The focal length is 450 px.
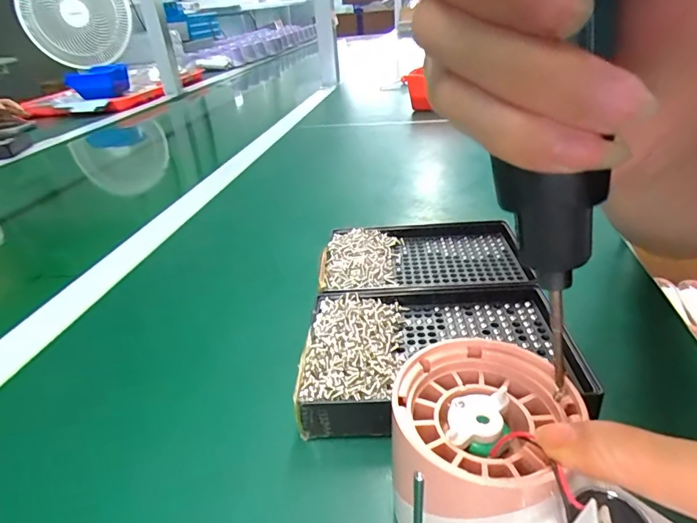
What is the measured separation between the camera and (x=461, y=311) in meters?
0.26

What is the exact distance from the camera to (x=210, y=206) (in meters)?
0.49

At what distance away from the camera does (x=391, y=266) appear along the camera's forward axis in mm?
312

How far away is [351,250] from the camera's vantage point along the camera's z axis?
31.7 centimetres

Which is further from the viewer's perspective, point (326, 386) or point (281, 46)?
point (281, 46)

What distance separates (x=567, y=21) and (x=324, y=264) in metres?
0.22

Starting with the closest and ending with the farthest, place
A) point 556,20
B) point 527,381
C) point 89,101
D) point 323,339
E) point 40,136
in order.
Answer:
point 556,20
point 527,381
point 323,339
point 40,136
point 89,101

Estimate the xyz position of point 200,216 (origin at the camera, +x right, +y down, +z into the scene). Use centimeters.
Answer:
(-15.4, -4.7, 46.8)

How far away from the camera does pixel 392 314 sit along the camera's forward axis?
26.3 centimetres

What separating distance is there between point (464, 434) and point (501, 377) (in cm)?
3.2

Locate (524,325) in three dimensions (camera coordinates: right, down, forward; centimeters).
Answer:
(9.8, 3.6, 24.9)

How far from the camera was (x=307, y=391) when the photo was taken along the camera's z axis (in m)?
0.21

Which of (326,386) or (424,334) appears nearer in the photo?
(326,386)

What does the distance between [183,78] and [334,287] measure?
1.21m

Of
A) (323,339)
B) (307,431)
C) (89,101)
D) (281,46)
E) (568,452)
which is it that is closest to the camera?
(568,452)

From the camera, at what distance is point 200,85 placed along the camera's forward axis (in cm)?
134.4

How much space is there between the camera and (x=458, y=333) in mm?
248

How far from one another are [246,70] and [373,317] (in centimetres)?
158.5

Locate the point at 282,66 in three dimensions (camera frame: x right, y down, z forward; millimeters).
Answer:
(-281, -833, 1915)

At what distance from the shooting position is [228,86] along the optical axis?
1500 mm

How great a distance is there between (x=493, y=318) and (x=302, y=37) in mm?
2318

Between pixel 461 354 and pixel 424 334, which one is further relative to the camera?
pixel 424 334

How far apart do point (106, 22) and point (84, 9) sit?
65 mm
